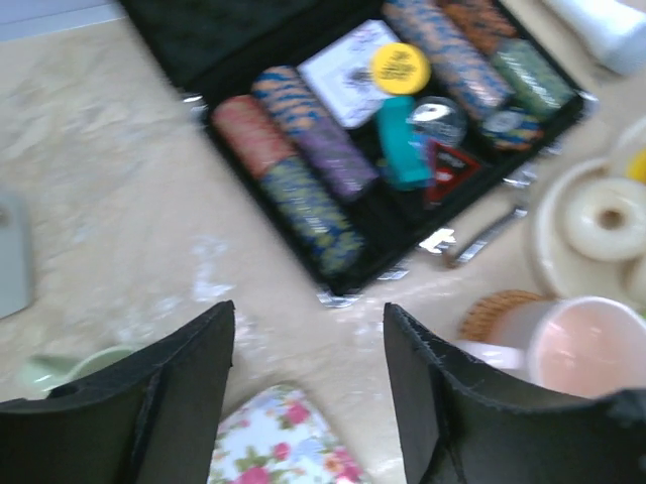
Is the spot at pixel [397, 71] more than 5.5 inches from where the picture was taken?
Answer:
Yes
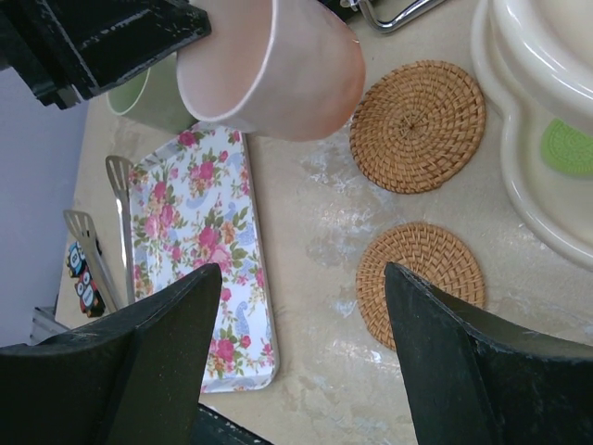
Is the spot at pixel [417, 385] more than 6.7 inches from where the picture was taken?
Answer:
No
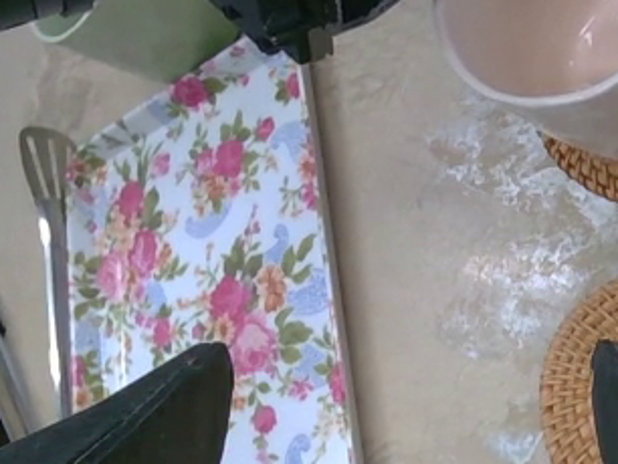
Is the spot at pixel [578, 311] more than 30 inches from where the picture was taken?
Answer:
No
